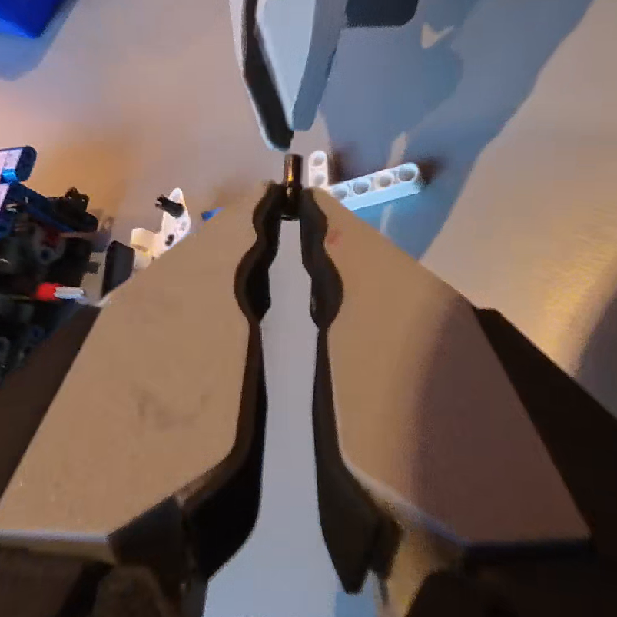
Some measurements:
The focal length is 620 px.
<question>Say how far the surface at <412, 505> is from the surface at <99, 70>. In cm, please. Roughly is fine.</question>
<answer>31cm</answer>
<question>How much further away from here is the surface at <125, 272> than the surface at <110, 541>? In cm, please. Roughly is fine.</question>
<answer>17cm</answer>
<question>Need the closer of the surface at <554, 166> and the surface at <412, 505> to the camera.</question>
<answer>The surface at <412, 505></answer>
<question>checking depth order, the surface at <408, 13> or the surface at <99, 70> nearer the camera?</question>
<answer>The surface at <408, 13></answer>
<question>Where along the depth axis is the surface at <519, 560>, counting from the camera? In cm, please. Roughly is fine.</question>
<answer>7cm</answer>
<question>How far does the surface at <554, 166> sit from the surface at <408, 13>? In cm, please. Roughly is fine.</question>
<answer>7cm</answer>
